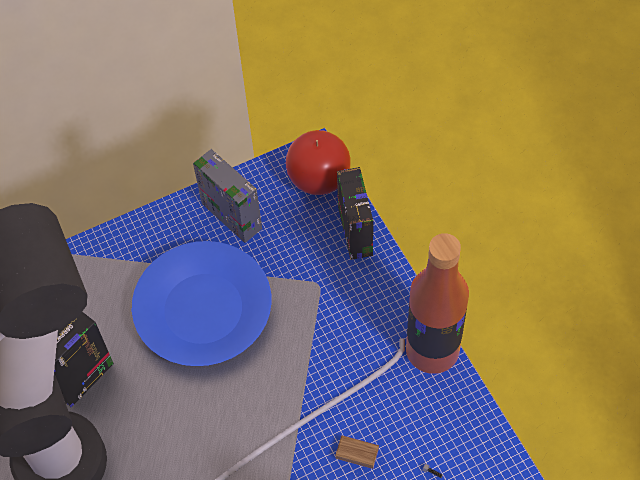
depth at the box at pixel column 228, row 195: 135 centimeters.
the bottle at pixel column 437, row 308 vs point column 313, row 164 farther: Point column 313, row 164.
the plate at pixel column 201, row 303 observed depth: 138 centimeters.
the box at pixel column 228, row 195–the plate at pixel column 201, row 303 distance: 13 centimeters.
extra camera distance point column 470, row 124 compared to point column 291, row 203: 79 centimeters.
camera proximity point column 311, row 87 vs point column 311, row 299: Point column 311, row 299.
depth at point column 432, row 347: 127 centimeters.
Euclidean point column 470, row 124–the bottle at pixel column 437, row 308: 108 centimeters.
